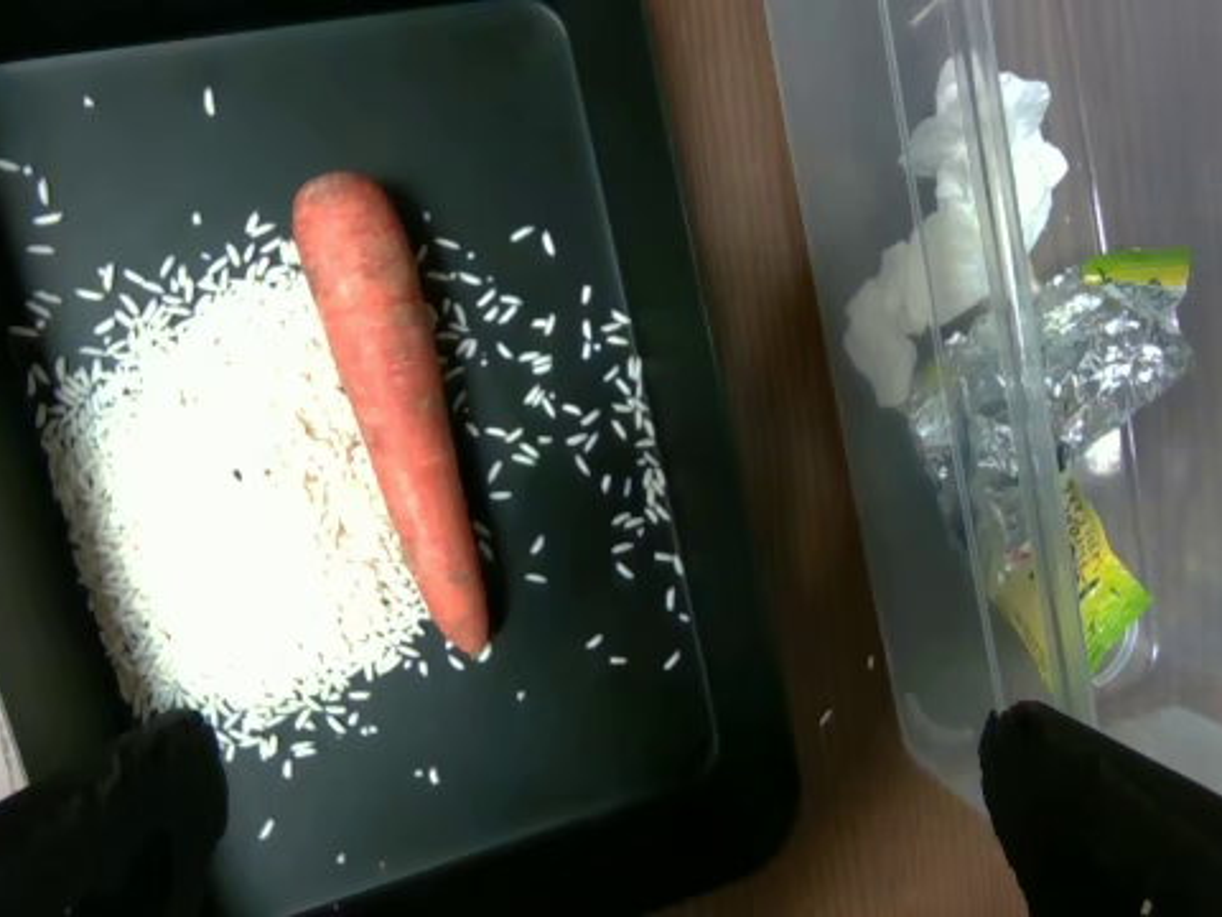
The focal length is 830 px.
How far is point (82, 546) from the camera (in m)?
0.225
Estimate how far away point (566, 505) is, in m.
0.256
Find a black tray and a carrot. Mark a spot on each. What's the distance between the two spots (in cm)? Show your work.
Black tray: at (609, 801), depth ≈ 26.7 cm
Carrot: at (350, 233), depth ≈ 21.5 cm
Difference across the image ≈ 18.3 cm
Depth difference = 26.7 - 21.5 = 5.2 cm
Distance = √(difference across the image² + depth difference²) = √(18.3² + 5.2²) = 19.0 cm
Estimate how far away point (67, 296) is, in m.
0.220
